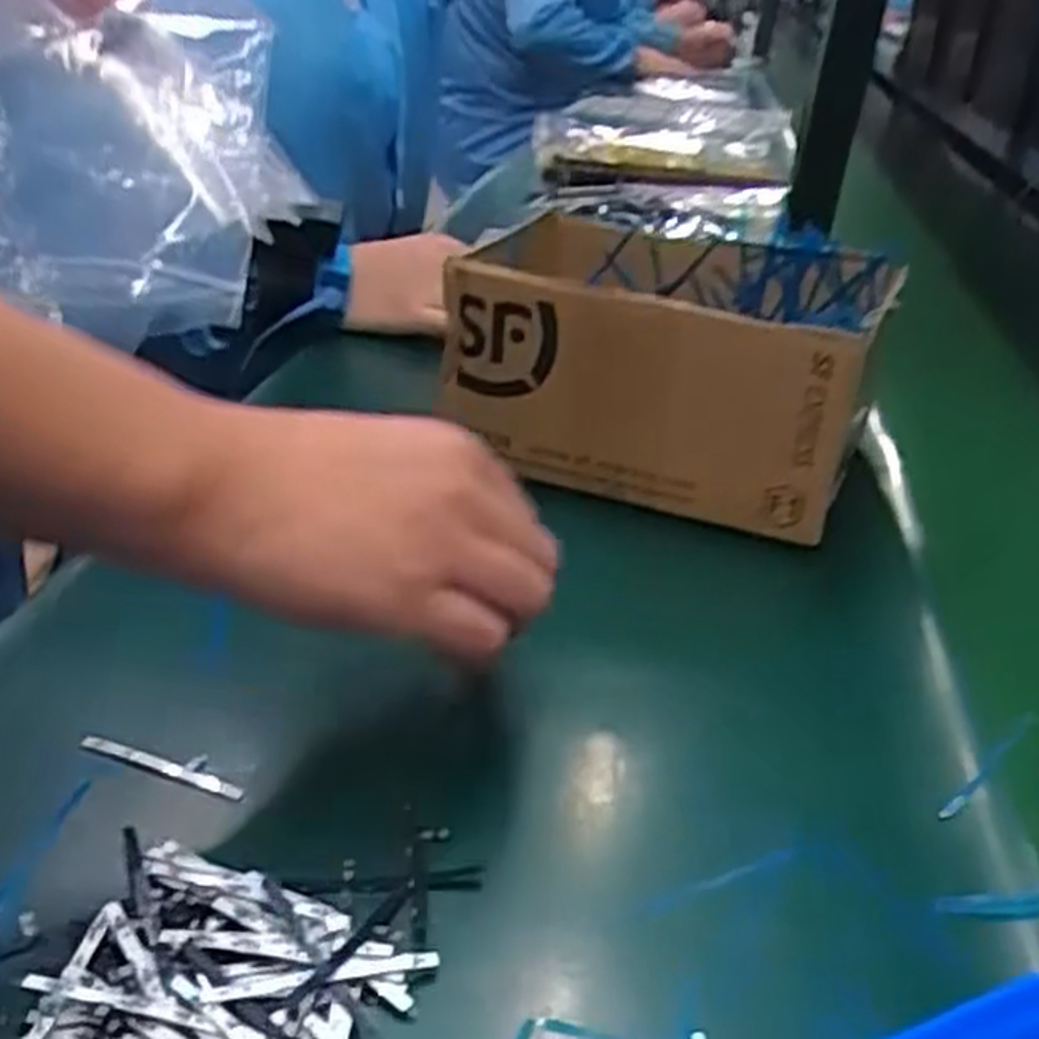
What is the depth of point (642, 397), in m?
0.52
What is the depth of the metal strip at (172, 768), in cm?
35.2
